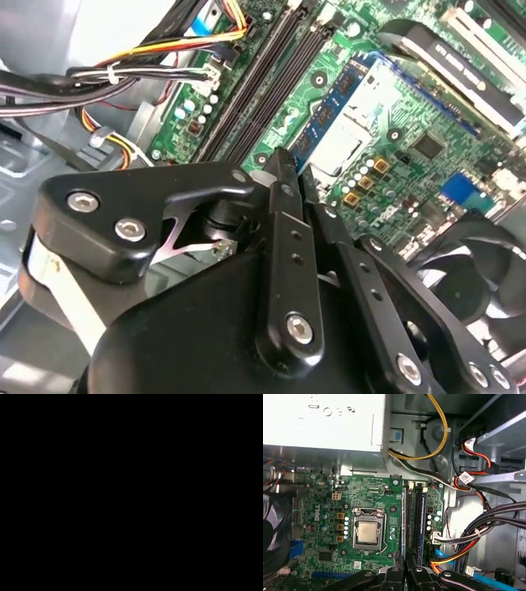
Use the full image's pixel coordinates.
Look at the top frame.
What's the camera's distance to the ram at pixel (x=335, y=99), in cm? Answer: about 15.3 cm
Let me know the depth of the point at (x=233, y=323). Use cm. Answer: about 6.9 cm
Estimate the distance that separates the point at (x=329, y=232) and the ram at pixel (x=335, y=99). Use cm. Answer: about 7.0 cm
